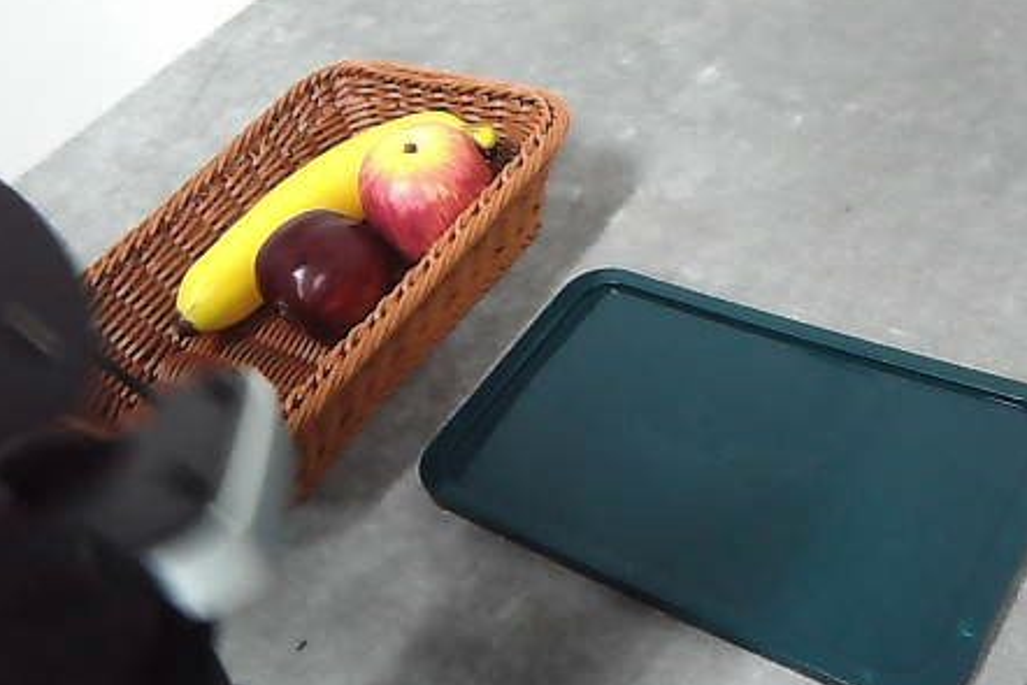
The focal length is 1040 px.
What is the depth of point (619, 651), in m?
0.425
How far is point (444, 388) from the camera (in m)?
0.538
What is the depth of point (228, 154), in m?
0.606
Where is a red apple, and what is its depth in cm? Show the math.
Location: (424, 172)
Edges: (372, 227), (461, 131)
Size in pixels = √((461 - 372)² + (227 - 131)²) = 131 px
Physical size ≈ 6.8 cm
Depth = focal length · physical size / size in pixels = 1040 · 6.8 / 131 = 54.0 cm
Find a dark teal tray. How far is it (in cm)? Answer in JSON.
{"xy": [826, 498], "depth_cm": 44.6}
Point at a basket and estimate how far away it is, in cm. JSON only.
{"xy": [331, 386], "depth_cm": 46.4}
